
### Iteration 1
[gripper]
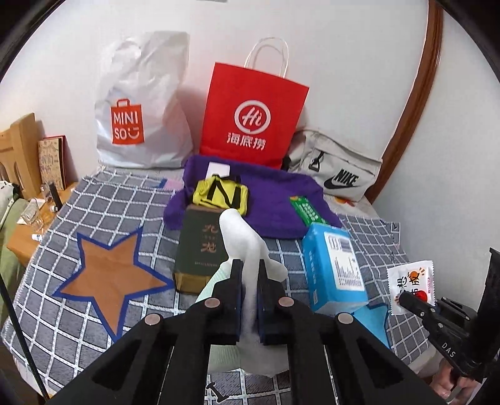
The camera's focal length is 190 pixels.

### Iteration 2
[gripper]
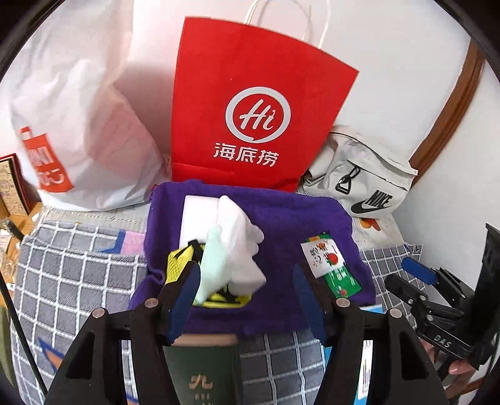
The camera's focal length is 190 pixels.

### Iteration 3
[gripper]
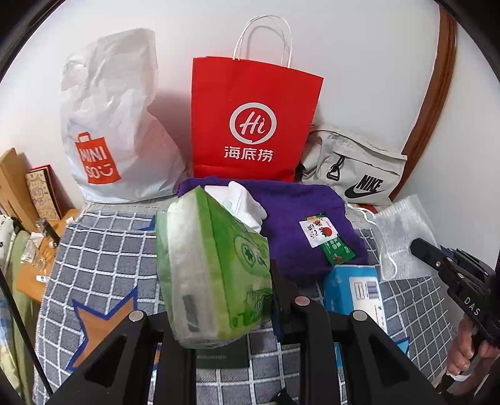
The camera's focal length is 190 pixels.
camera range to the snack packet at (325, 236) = 0.35 metres
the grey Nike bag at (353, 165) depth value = 0.39 metres
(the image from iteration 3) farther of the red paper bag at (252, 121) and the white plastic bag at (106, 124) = the red paper bag
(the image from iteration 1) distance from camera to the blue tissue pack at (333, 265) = 0.28 metres
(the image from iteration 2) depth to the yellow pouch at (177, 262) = 0.20 metres
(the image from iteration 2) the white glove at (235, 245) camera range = 0.20 metres
